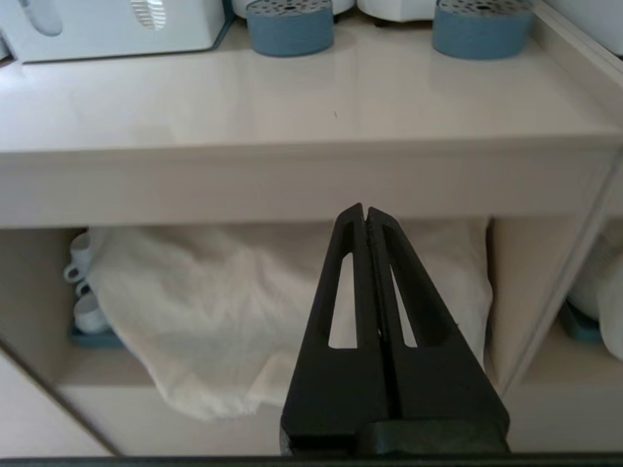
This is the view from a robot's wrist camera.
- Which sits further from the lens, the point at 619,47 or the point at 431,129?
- the point at 619,47
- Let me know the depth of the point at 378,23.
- around 0.646 meters
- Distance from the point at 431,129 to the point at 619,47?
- around 0.264 meters
